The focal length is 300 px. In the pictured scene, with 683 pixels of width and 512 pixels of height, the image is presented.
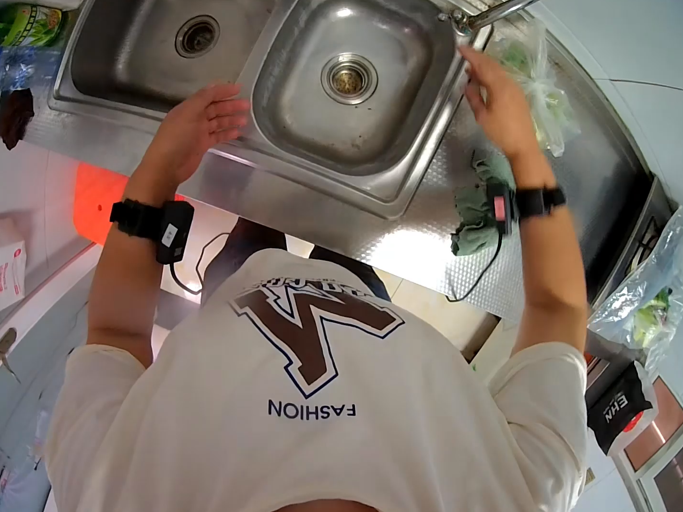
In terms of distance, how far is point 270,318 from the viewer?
24.9 centimetres

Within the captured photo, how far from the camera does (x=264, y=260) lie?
1.550 ft

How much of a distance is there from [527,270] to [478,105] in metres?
0.209

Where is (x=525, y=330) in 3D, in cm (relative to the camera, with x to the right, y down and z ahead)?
(21.7, 8.5, 28.9)

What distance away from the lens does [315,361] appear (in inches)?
8.68

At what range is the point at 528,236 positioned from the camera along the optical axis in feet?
0.987

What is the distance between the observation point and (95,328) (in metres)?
0.244

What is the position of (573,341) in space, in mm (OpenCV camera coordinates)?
(253, 89, 236)

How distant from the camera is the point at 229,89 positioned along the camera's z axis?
0.307 meters

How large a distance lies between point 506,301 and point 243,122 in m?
0.596

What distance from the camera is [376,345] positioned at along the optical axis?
0.236 metres

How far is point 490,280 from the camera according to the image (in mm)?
544

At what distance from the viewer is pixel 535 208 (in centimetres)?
28.7

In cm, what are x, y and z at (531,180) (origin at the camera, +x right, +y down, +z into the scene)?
(21.8, -8.9, 27.8)
